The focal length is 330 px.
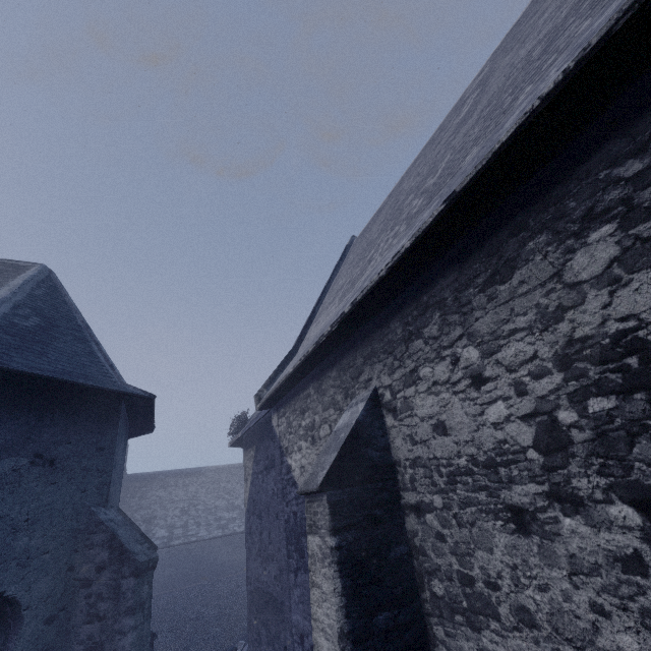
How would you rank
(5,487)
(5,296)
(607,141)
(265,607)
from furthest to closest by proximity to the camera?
(265,607), (5,296), (5,487), (607,141)

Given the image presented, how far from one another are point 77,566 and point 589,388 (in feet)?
26.8

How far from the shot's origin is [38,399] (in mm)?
6102

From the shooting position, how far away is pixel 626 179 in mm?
2174

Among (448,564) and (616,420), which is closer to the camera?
(616,420)

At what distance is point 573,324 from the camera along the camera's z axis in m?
2.38

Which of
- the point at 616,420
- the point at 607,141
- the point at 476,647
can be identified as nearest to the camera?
the point at 616,420

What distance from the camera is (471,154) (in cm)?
445

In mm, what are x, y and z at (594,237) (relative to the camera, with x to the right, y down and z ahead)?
(1908, -624, 2309)

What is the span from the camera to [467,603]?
9.75 feet

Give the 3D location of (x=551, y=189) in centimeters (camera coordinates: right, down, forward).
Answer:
(181, -109, 260)

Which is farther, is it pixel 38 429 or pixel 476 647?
pixel 38 429

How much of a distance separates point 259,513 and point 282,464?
15.1 ft

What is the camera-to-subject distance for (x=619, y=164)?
2211 mm

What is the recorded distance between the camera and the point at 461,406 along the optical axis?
3209 mm

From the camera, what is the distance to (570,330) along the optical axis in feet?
7.88

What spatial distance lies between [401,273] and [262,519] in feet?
32.8

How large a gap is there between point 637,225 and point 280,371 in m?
8.01

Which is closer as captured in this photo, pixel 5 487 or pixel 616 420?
pixel 616 420

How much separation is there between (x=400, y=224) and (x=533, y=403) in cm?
448

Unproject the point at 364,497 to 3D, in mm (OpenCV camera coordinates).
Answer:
(447, 1968, 3715)

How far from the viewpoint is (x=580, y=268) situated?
93.5 inches

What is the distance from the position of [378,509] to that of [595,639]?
198 centimetres
